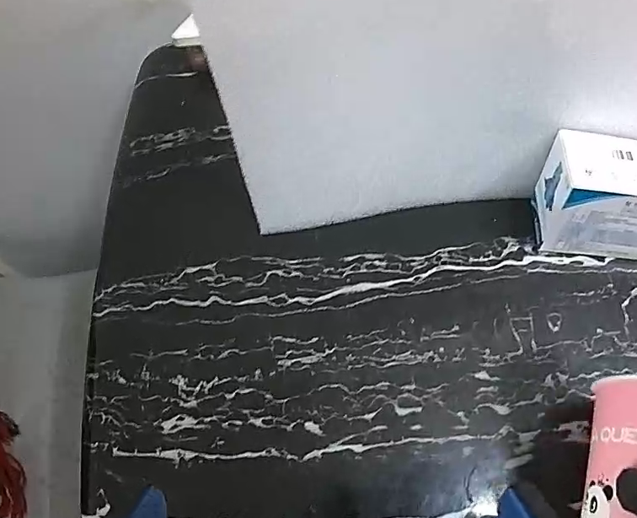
Question: For this image, is point <169, 202> less than 20 cm away from the camera?
Answer: no

Question: Is point <342, 53> nearer to the camera than point <436, 316>, or the other way round?
Answer: point <342, 53>

Question: Tell me how far into the scene point <527, 0> sits, measured from the camera. A rough figure will do.
Answer: 18 cm

Question: Estimate how far from the lens point <151, 412> is. A rough figure will do.
Answer: 28 cm

Question: Can you tell how far point <200, 370> is from the camera? A rough figure will do.
Answer: 29 cm

Question: Point <527, 0> is how far from point <169, 202>? A rough figure will do.
Answer: 26 cm

Question: What's the camera's distance to point <166, 477>? A rough figure will do.
Answer: 27 cm

